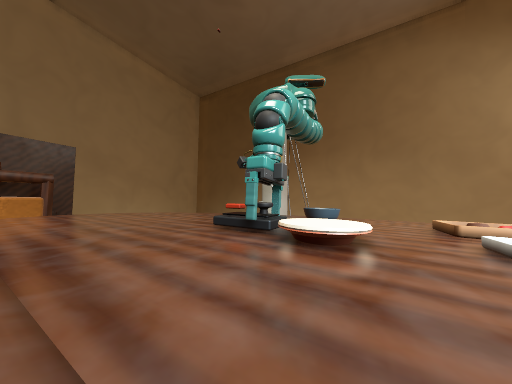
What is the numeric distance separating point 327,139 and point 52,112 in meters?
3.31

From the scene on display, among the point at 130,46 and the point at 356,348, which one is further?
the point at 130,46

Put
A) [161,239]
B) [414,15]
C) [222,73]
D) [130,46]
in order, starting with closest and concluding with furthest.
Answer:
[161,239] < [414,15] < [130,46] < [222,73]

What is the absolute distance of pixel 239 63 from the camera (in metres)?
2.91

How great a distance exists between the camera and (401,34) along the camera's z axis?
7.260 feet

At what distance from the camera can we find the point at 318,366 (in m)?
0.07

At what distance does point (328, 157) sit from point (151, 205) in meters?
2.84

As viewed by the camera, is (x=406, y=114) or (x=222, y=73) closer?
(x=406, y=114)

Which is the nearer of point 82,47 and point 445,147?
point 445,147

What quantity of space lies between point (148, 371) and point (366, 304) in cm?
12.4

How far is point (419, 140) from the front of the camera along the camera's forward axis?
6.845 feet

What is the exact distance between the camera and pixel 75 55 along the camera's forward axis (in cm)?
219.9

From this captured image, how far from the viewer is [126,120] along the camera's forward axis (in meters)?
2.67

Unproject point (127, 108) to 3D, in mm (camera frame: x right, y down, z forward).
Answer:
(-1884, -1224, 2687)

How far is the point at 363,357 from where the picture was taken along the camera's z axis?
80 mm

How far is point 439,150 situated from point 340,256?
265.9cm

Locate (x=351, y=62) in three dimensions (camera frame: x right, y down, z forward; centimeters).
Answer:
(128.8, -174.6, 247.2)

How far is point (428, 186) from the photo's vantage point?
6.663 feet

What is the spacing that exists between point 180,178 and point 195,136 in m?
0.97

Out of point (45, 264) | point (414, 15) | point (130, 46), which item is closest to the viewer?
point (45, 264)

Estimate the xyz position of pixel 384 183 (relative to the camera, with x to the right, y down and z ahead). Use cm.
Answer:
(156.4, -10.3, 223.1)

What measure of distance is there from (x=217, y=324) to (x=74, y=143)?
306.0 cm

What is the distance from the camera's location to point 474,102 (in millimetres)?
1884
